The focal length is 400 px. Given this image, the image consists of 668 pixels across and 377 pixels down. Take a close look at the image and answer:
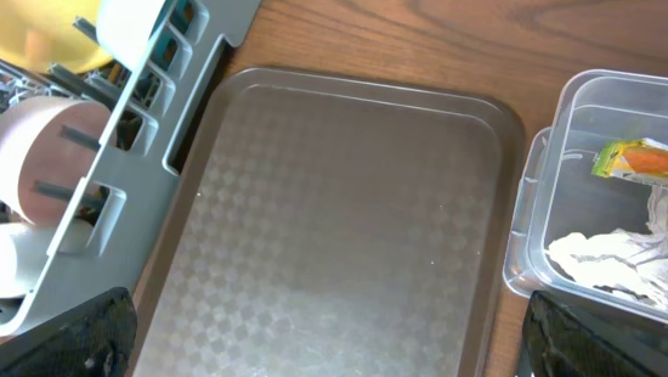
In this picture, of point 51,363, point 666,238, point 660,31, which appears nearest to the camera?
point 51,363

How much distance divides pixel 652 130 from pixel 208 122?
1.195 feet

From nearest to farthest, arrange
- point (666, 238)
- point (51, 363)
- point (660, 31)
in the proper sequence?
point (51, 363)
point (666, 238)
point (660, 31)

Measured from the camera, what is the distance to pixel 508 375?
0.954 feet

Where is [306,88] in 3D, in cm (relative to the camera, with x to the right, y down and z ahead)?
(-2.7, -10.0, 38.8)

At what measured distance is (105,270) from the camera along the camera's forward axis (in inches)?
13.23

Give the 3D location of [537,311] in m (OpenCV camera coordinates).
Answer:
(0.045, 0.027, 0.088)

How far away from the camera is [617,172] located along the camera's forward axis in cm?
29.6

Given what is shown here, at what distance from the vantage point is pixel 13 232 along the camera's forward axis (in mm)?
309

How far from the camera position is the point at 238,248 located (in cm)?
36.4

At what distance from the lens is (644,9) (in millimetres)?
338

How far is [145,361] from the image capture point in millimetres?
353

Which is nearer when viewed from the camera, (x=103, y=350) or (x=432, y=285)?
(x=103, y=350)

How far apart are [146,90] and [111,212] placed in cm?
11.0

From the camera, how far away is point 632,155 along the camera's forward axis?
282 millimetres

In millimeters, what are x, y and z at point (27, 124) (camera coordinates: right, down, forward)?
(-236, -49, 293)

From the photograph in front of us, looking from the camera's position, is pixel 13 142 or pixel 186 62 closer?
pixel 13 142

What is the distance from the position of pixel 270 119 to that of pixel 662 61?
34.1 cm

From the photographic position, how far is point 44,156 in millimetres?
299

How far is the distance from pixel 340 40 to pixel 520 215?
0.780ft

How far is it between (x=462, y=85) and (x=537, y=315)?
0.998 ft

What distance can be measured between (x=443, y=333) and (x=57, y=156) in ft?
1.11
